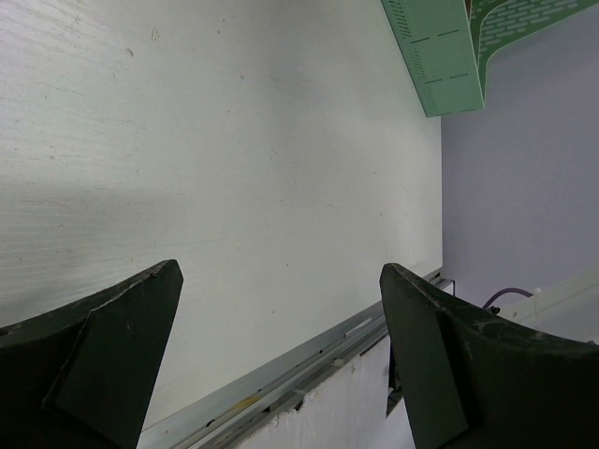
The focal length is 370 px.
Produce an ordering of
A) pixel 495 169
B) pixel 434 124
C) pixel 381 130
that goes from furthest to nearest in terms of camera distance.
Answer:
pixel 495 169 → pixel 434 124 → pixel 381 130

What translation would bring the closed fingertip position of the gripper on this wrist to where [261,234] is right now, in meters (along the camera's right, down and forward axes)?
(-0.016, -0.012, 0.112)

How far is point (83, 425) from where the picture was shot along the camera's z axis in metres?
0.08

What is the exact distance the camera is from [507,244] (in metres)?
0.73

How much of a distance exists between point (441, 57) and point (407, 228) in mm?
244

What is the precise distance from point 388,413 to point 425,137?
1.427 feet

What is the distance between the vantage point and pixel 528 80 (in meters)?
0.70

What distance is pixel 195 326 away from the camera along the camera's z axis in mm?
211

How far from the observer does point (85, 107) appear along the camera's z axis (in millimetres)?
159

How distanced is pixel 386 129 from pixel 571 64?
0.47 m

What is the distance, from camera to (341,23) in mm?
359

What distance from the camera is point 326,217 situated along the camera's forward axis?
338mm

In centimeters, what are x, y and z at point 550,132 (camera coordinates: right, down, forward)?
(48.6, -18.0, 68.3)

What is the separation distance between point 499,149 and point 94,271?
2.555 feet

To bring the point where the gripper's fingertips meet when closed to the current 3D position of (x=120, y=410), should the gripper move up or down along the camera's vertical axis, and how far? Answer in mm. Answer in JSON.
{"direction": "down", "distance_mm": 33}

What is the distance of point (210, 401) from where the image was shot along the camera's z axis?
23.1 cm

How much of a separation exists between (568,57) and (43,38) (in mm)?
827

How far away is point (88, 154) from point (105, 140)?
0.01 m

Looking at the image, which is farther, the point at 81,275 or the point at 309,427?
the point at 309,427

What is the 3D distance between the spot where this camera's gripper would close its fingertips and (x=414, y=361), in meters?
0.06

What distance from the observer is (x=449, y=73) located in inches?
20.80

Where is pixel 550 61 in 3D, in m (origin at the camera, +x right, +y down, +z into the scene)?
(0.481, -0.310, 0.676)

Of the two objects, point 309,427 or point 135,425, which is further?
point 309,427

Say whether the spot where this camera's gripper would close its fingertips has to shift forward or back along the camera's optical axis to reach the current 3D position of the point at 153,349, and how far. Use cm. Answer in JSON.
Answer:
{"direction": "back", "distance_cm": 2.7}

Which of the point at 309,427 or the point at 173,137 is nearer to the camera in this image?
the point at 173,137

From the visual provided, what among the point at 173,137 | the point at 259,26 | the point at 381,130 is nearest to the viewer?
the point at 173,137

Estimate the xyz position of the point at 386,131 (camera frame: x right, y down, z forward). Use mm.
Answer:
(118, -122, 463)
